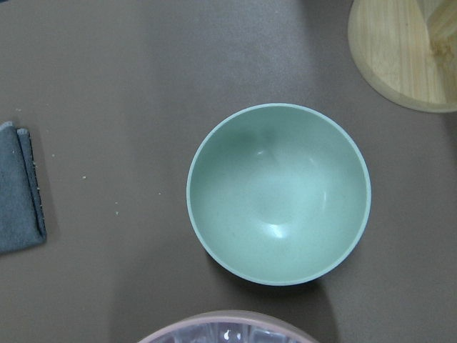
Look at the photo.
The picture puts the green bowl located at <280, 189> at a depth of 295 mm.
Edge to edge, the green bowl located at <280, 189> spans 134 mm.
